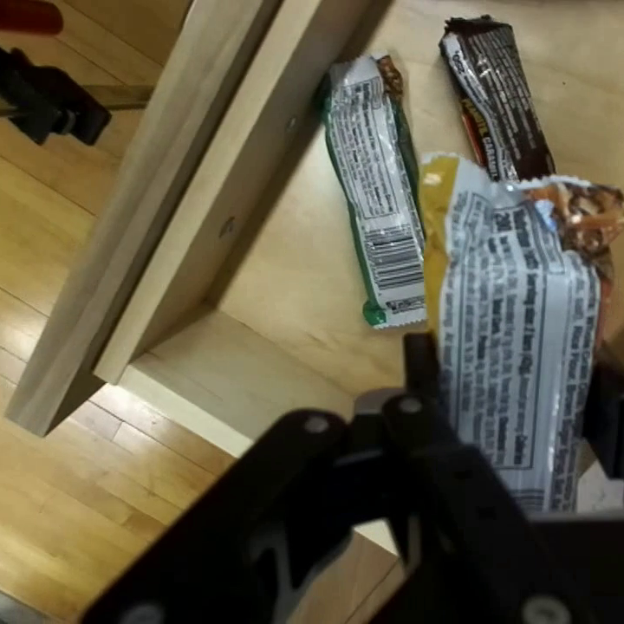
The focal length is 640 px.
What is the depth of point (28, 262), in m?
1.15
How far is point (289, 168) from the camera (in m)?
0.34
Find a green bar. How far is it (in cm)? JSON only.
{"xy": [377, 190], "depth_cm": 31.3}
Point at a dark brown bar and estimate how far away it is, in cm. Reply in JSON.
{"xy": [499, 96], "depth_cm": 28.7}
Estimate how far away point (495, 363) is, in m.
0.15
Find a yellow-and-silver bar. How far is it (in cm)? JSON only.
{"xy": [521, 294], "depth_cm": 14.3}
